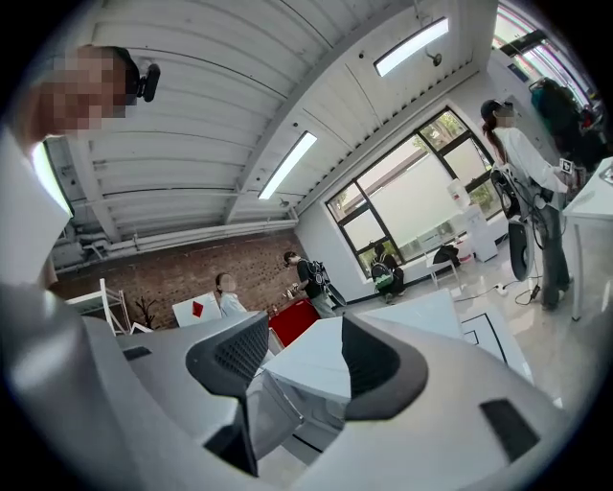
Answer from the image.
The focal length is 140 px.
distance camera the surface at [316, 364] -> Depth: 248 mm.
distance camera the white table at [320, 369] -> Depth: 228 mm.
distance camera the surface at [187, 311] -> Depth: 1321 mm.
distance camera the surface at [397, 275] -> Depth: 2250 mm.
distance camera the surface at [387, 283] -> Depth: 2170 mm.
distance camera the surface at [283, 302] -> Depth: 2982 mm.
